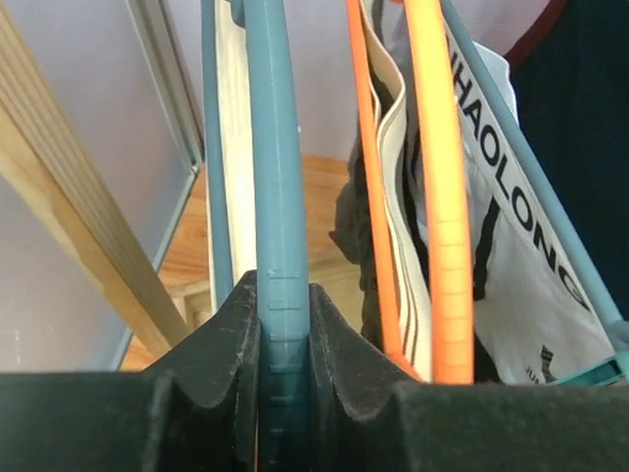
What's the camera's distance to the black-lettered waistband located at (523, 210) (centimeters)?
25.9 cm.
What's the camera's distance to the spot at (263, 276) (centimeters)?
11.2 cm.
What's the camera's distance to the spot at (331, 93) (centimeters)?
64.1 cm.
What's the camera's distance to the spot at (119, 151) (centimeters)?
57.4 cm.
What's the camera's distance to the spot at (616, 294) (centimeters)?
47.9 cm.
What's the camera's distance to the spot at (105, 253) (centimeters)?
24.9 cm.
